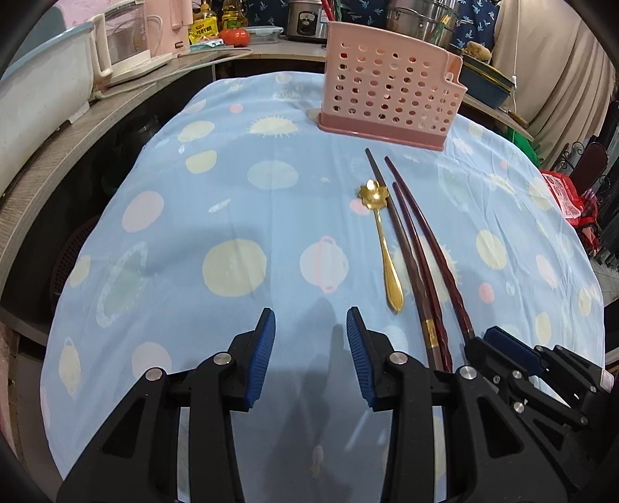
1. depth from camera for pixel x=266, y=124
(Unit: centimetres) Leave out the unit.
27.4
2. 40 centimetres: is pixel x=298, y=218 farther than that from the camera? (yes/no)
No.
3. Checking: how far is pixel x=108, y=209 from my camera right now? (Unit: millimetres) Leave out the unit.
181
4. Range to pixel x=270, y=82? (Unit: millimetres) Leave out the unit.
335
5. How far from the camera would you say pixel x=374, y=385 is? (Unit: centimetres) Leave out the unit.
6.8
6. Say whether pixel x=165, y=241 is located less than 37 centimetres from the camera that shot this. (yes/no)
Yes.
